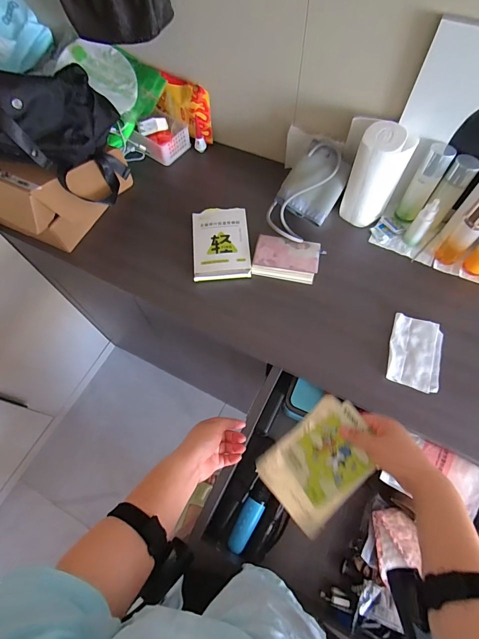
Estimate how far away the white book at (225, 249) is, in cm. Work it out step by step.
Edge pixels: (219, 208), (219, 280)
Actual span ≈ 15.5 cm
Span in the image = 280 − 208 = 72 px
Focal length ≈ 340 px
Depth = focal length × actual span ÷ span in the image = 340 × 15.5 ÷ 72 = 73.2 cm
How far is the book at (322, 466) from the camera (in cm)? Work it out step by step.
Edge pixels: (276, 499), (363, 418)
Actual span ≈ 17.1 cm
Span in the image = √((363 − 276)² + (499 − 418)²) = 119 px
Depth = focal length × actual span ÷ span in the image = 340 × 17.1 ÷ 119 = 48.9 cm
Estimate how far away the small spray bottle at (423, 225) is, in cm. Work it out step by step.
Edge pixels: (439, 200), (406, 244)
Actual span ≈ 11.2 cm
Span in the image = √((439 − 406)² + (244 − 200)²) = 55 px
Depth = focal length × actual span ÷ span in the image = 340 × 11.2 ÷ 55 = 69.2 cm
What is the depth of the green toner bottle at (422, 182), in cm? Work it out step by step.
Edge pixels: (446, 144), (399, 221)
Actual span ≈ 18.2 cm
Span in the image = √((446 − 399)² + (221 − 144)²) = 90 px
Depth = focal length × actual span ÷ span in the image = 340 × 18.2 ÷ 90 = 68.8 cm
